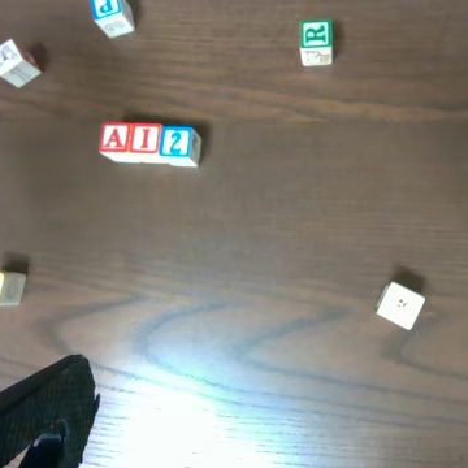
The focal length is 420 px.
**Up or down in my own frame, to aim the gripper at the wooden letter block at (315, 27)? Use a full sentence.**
For pointing at the wooden letter block at (315, 27), the required vertical shift in the gripper's frame is up.

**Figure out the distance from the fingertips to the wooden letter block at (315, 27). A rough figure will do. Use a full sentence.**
The wooden letter block at (315, 27) sits 374 millimetres from the gripper's fingertips.

